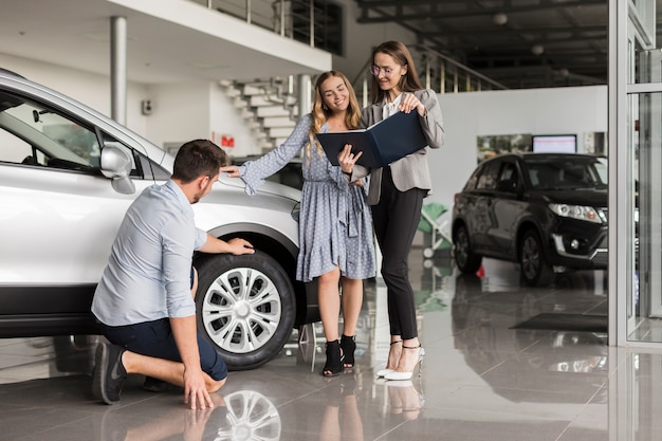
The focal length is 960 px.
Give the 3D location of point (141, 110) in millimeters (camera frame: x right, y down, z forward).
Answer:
(-3591, -2081, 18219)

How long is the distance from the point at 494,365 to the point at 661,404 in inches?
47.5

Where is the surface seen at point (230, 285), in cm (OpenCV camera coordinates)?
(-52, 33, 495)

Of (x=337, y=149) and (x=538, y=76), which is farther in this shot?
(x=538, y=76)

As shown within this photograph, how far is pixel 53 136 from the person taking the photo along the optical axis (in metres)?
5.24

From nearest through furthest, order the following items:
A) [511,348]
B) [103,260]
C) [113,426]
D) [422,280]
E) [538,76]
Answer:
[113,426]
[103,260]
[511,348]
[422,280]
[538,76]

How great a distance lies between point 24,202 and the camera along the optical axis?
436 centimetres

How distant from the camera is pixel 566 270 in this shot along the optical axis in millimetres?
11383

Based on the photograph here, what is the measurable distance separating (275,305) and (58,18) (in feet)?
26.7

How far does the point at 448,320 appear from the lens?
7.39 metres

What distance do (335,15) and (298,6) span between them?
14.9 ft

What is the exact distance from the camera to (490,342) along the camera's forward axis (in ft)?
20.6

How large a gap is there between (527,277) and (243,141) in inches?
367

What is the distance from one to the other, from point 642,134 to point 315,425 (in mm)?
3589

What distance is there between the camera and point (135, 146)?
4.81 m

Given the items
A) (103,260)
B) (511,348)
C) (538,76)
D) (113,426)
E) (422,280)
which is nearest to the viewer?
(113,426)

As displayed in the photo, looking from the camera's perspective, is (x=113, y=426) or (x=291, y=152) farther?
(x=291, y=152)

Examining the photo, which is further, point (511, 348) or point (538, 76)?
point (538, 76)

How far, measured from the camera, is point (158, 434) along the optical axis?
372cm

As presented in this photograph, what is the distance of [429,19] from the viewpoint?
24.3 metres

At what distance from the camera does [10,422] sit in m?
3.95

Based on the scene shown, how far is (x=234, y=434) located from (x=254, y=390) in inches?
33.6

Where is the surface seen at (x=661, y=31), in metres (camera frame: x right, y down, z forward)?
(2.10, -1.20, 6.11)
